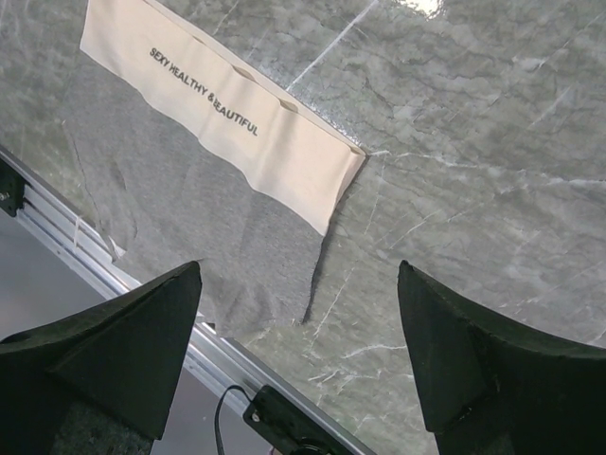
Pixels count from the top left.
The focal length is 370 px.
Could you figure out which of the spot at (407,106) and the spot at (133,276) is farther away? The spot at (133,276)
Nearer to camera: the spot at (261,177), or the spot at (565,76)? The spot at (565,76)
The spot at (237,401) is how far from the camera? About 17.3 in
